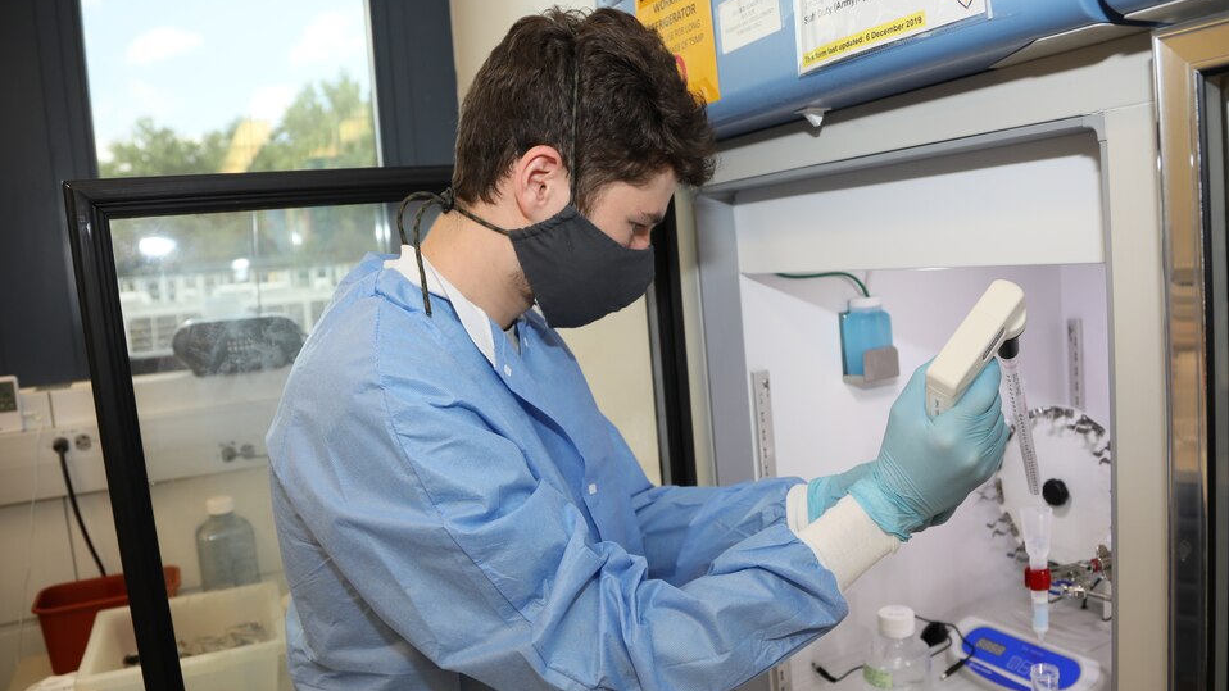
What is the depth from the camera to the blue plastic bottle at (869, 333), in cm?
156.1
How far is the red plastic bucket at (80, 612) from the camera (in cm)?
186.0
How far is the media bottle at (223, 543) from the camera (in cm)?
147.8
